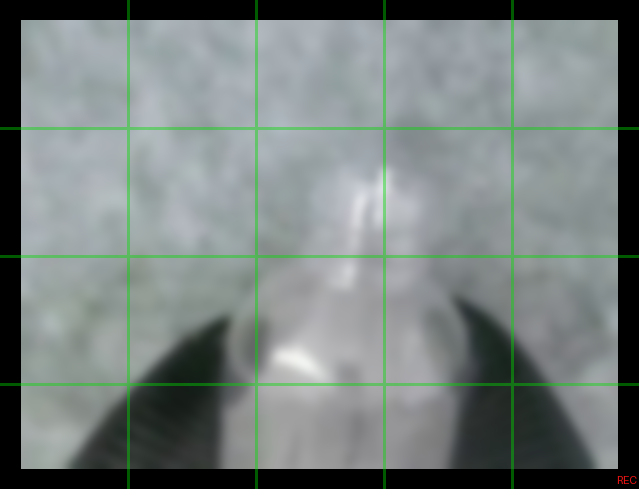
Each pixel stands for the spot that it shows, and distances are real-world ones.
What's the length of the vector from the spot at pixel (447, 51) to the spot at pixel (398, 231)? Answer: 3.5 cm
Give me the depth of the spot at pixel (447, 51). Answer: 11.1 cm
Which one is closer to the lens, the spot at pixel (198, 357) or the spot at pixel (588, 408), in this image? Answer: the spot at pixel (198, 357)
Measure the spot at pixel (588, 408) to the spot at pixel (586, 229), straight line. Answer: 4.3 cm
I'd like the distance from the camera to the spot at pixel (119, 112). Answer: 11.4 cm
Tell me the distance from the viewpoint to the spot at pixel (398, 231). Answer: 11.5 cm
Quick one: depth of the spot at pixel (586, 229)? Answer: 12.3 cm
